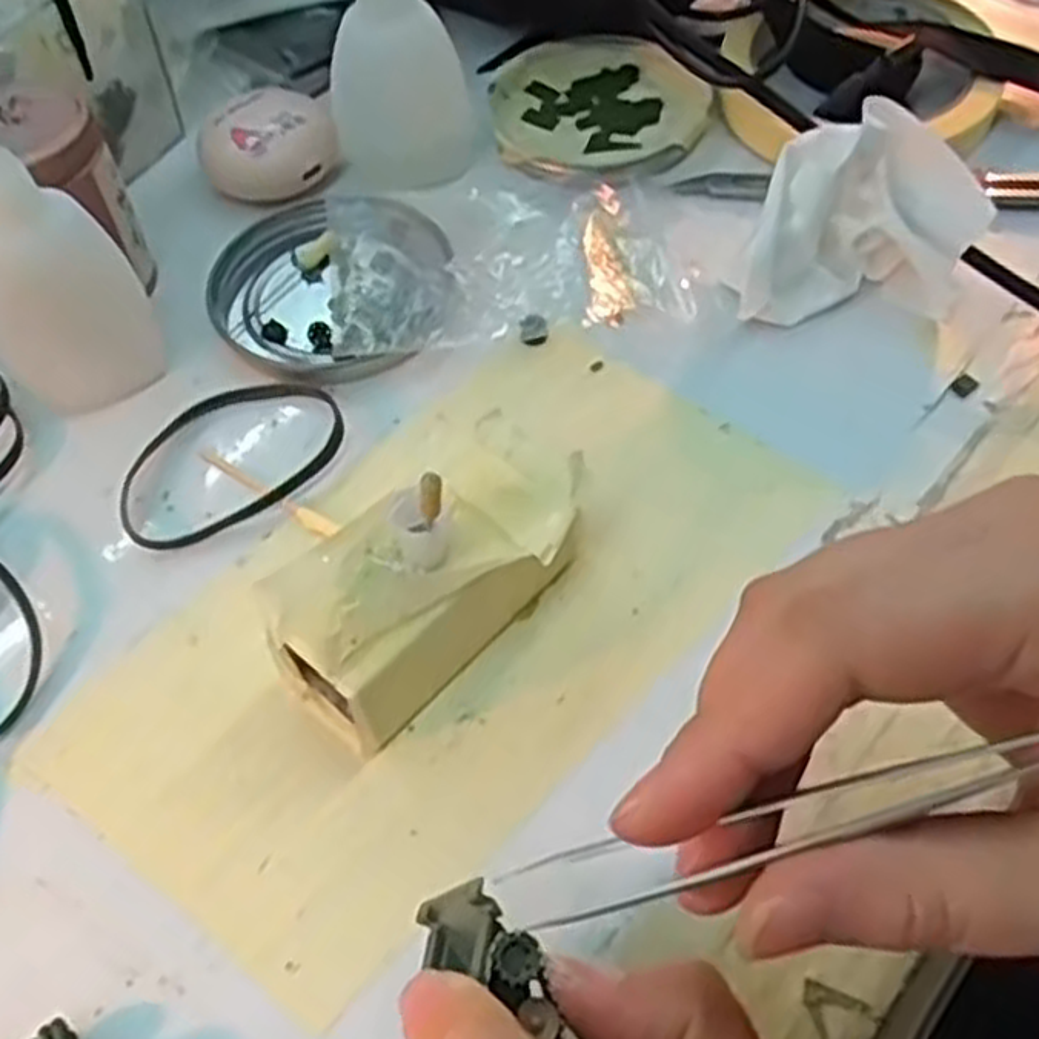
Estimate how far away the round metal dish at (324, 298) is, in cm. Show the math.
Endpoints: (206, 291), (455, 293)
True span ≈ 8.1 cm
Apparent span = √((455 − 206)² + (293 − 291)²) = 249 px
Focal length ≈ 1090 px
Depth = focal length × true span ÷ apparent span = 1090 × 8.1 ÷ 249 = 35.5 cm
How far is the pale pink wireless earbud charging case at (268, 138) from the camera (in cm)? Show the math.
Endpoints: (197, 145), (338, 145)
True span ≈ 5.0 cm
Apparent span = 338 − 197 = 141 px
Depth = focal length × true span ÷ apparent span = 1090 × 5.0 ÷ 141 = 38.7 cm
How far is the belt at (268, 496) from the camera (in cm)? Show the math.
Endpoints: (120, 519), (339, 408)
True span ≈ 7.3 cm
Apparent span = √((339 − 120)² + (519 − 408)²) = 246 px
Depth = focal length × true span ÷ apparent span = 1090 × 7.3 ÷ 246 = 32.3 cm
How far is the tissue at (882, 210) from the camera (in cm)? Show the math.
Endpoints: (760, 210), (997, 212)
True span ≈ 7.2 cm
Apparent span = √((997 − 760)² + (212 − 210)²) = 237 px
Depth = focal length × true span ÷ apparent span = 1090 × 7.2 ÷ 237 = 33.1 cm
